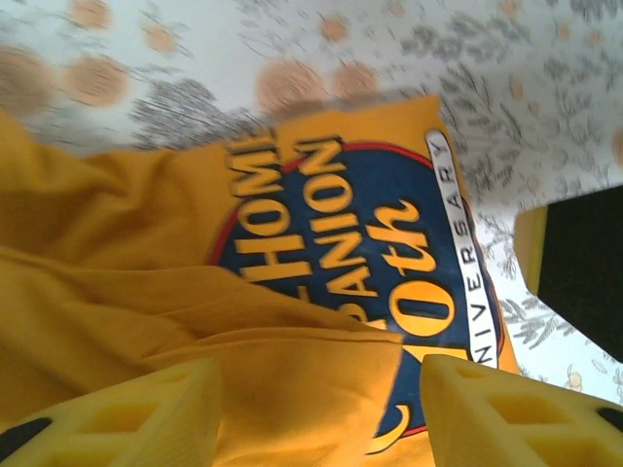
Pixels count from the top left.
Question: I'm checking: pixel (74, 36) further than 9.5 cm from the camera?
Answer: yes

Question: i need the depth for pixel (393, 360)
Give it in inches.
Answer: Close to 5.5 in.

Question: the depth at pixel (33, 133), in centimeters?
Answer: The camera is 19.1 cm from pixel (33, 133).

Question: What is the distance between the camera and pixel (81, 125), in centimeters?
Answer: The depth is 19.7 cm.

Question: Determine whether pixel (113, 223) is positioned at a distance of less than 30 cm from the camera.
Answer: yes

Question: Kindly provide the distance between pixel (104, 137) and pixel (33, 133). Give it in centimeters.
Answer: I'd say 3.3 cm.

